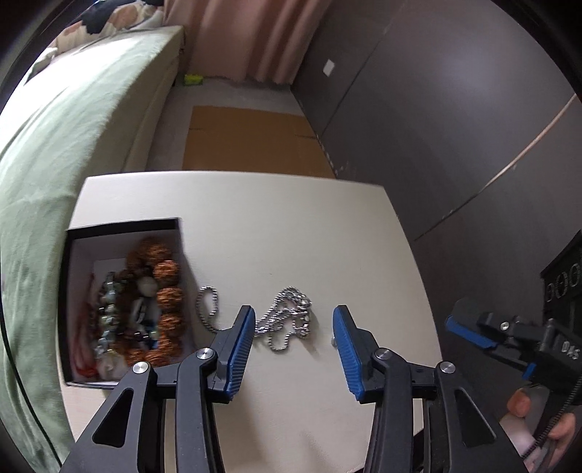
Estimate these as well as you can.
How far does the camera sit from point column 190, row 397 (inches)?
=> 2.1 in.
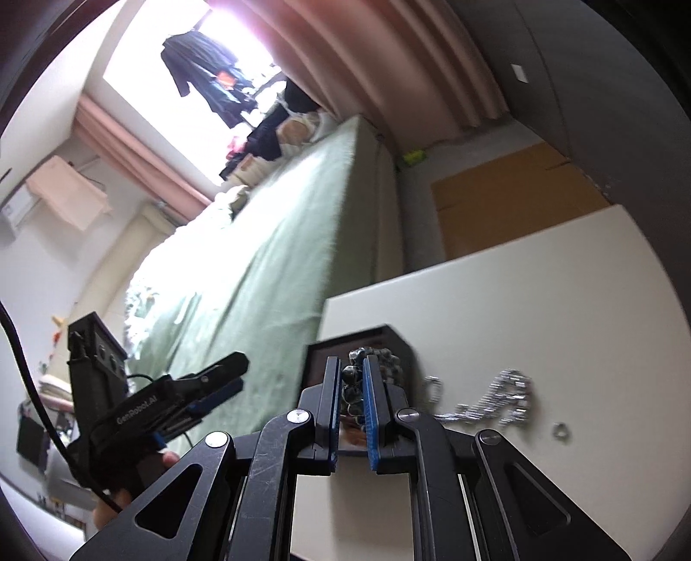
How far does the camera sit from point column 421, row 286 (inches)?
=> 12.5 in.
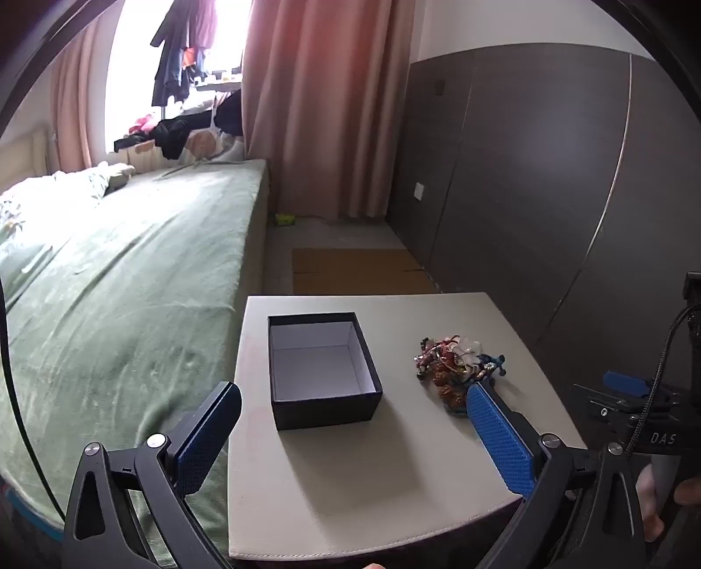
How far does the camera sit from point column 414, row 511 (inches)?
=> 7.6 in.
